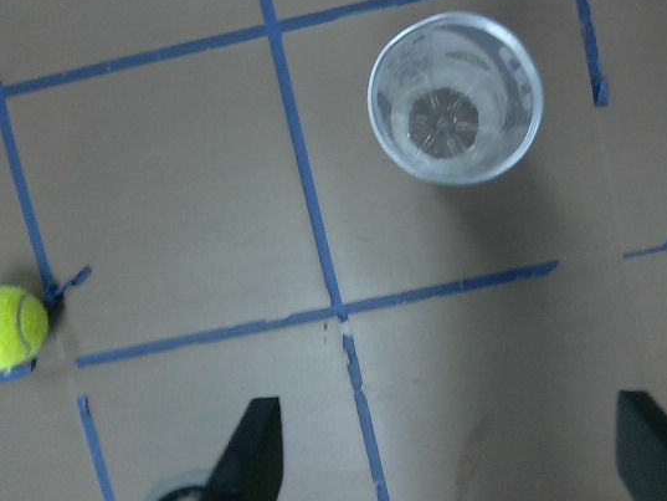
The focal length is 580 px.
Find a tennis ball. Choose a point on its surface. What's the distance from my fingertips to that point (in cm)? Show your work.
Where the fingertips would meet: pixel (445, 411), depth: about 16.0 cm
Tennis ball: pixel (22, 315), depth: about 44.9 cm
Ahead = object depth - fingertip depth = 44.9 - 16.0 = 28.9 cm
Right of the fingertips: about -30.8 cm
Down from the fingertips: about 2.9 cm
Distance = sqrt(ahead^2 + right^2 + down^2) = sqrt(28.9^2 + (-30.8)^2 + 2.9^2) = 42.3 cm
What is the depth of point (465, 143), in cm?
46.2
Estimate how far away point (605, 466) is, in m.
0.483
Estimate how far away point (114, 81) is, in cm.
47.0
